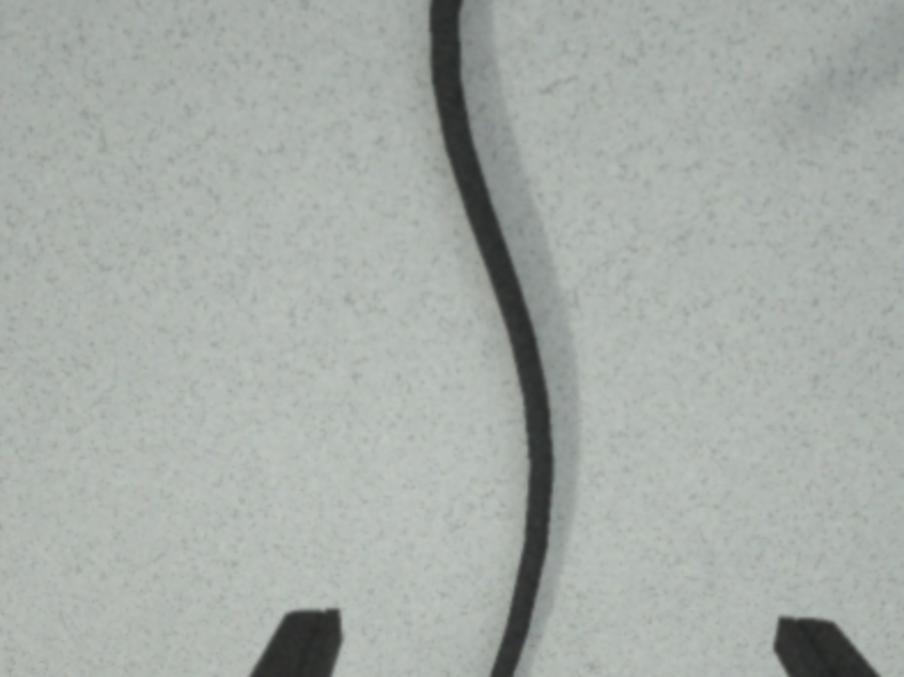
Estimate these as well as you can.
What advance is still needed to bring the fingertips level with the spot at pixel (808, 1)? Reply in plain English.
Approximately 5.0 centimetres.
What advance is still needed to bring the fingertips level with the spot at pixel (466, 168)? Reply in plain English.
Approximately 4.7 centimetres.
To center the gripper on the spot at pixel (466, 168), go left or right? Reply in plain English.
It's left for the spot at pixel (466, 168).
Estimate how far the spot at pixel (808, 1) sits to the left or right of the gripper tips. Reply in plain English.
4.3 centimetres to the right, more or less.
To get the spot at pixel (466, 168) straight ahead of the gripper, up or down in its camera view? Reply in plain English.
Up, in the camera frame.
